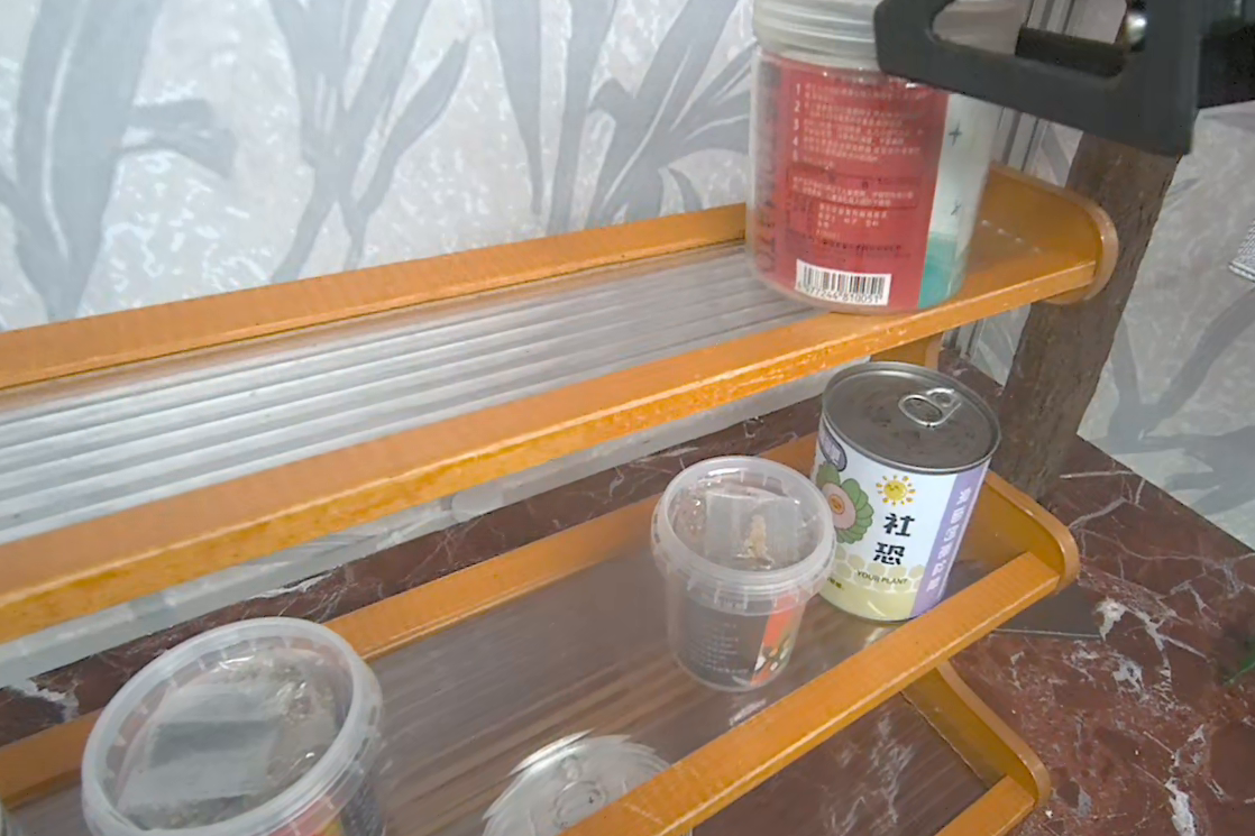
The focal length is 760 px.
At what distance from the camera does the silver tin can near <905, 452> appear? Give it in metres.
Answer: Maybe 0.301 metres.
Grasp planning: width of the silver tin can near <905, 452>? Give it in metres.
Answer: About 0.066 metres, judging by the image.
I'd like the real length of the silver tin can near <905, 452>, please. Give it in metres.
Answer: Around 0.109 metres, longest side.
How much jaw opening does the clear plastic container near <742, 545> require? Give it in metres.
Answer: My estimate is 0.058 metres.
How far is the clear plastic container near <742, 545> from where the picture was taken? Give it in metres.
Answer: That's 0.282 metres.
